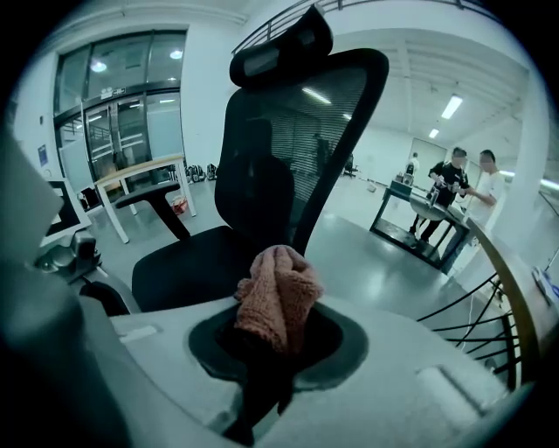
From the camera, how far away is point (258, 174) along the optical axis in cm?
30.7

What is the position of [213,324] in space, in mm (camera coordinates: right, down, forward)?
(-35, 51, 55)

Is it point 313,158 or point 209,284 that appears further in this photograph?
point 209,284

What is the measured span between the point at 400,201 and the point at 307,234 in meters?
4.93

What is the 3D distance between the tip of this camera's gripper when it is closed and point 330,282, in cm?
90.6

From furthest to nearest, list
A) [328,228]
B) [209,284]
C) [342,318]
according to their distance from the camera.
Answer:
[328,228]
[209,284]
[342,318]

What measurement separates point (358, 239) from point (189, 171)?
3602 mm

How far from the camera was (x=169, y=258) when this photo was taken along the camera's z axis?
39.6 cm

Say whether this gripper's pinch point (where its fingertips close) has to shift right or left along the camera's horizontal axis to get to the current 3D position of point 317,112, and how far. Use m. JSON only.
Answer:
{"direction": "right", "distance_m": 0.068}

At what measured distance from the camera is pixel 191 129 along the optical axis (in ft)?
8.27

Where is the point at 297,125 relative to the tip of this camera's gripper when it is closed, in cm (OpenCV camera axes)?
(3.7, -23.9, 10.4)

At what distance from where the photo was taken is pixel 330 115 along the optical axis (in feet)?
0.54

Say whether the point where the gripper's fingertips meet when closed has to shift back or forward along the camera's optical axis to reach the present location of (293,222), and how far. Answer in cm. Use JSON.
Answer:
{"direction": "forward", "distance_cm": 15.1}

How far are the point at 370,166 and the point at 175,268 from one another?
6871mm

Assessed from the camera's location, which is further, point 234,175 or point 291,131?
point 234,175

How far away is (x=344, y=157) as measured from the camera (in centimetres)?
15.6

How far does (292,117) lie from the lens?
213mm

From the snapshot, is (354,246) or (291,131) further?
(354,246)

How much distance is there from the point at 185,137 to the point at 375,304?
4.47m

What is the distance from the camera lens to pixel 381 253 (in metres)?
1.12

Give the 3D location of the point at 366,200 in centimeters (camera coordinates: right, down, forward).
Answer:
(212.4, -62.4, 294.0)

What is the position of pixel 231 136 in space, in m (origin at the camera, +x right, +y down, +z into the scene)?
(-0.157, -0.279, 0.355)

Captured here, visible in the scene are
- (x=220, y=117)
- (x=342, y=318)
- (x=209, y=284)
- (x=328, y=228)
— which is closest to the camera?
(x=342, y=318)

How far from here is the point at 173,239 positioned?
1.14 meters

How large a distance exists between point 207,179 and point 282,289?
368.4 cm

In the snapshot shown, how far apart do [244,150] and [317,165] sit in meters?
0.23

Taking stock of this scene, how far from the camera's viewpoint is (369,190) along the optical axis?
157.09 inches
